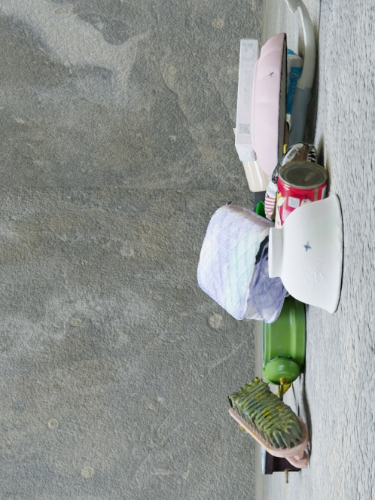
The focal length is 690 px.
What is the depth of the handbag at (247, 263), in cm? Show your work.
Endpoints: (238, 205), (238, 319)
Real size ≈ 16.0 cm
Size in pixels = 319 − 205 = 114 px
Distance = focal length × real size / size in pixels = 690 × 16.0 / 114 = 96.8 cm
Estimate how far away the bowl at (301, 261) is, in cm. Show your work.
Endpoints: (332, 194), (329, 312)
Real size ≈ 11.7 cm
Size in pixels = √((332 − 329)² + (312 − 194)²) = 118 px
Distance = focal length × real size / size in pixels = 690 × 11.7 / 118 = 68.4 cm
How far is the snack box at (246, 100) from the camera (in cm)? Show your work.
Endpoints: (248, 39), (245, 162)
Real size ≈ 17.8 cm
Size in pixels = √((248 − 245)² + (162 − 39)²) = 123 px
Distance = focal length × real size / size in pixels = 690 × 17.8 / 123 = 99.9 cm
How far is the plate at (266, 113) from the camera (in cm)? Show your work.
Endpoints: (272, 36), (266, 174)
Real size ≈ 18.5 cm
Size in pixels = √((272 − 266)² + (174 − 36)²) = 138 px
Distance = focal length × real size / size in pixels = 690 × 18.5 / 138 = 92.5 cm
